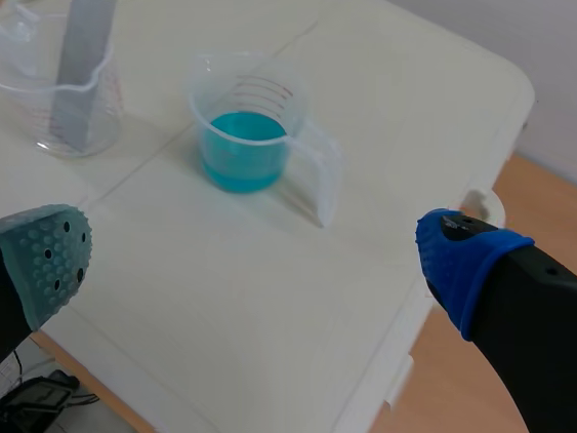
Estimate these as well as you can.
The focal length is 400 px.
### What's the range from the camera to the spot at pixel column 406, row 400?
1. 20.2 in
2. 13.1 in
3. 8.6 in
1. 20.2 in

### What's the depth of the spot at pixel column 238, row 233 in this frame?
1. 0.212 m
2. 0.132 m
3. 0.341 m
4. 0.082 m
3. 0.341 m

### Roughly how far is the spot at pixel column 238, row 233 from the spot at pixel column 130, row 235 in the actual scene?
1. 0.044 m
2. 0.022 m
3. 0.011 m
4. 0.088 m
4. 0.088 m

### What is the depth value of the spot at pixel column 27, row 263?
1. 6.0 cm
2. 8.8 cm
2. 8.8 cm

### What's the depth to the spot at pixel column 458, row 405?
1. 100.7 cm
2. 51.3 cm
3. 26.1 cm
2. 51.3 cm

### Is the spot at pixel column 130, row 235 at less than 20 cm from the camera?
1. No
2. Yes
1. No

